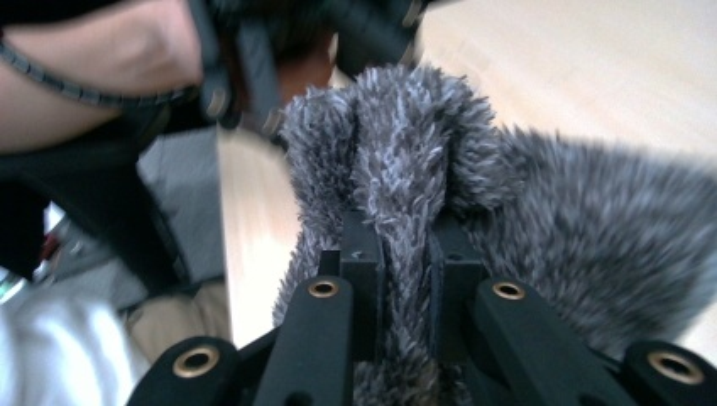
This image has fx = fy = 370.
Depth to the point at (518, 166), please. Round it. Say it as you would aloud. Three inches
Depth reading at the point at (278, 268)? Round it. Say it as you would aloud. Ten inches
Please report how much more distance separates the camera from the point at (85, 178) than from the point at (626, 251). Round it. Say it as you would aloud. Eleven inches
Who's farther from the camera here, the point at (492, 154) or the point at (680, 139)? The point at (680, 139)
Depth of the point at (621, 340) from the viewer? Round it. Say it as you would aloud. Four inches
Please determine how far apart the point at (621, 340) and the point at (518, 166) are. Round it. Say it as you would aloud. Two inches
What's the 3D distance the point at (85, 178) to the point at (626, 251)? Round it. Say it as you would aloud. Seventeen inches
